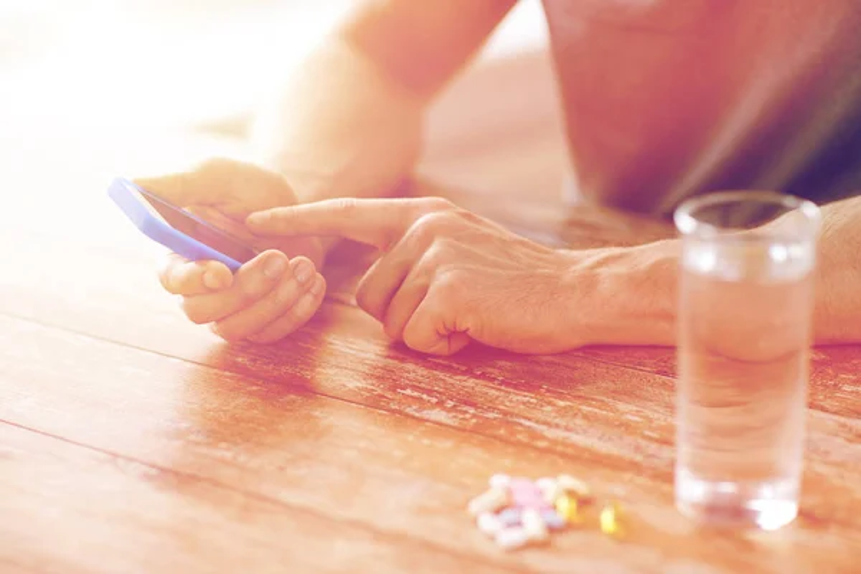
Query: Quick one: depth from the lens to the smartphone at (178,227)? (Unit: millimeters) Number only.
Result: 897
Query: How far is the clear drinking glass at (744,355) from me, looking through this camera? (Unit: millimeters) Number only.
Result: 721
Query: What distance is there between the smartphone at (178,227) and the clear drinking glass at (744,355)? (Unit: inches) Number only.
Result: 12.9
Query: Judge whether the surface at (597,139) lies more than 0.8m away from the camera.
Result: yes
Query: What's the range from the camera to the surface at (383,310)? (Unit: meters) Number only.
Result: 0.931
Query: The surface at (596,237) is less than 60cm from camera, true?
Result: no
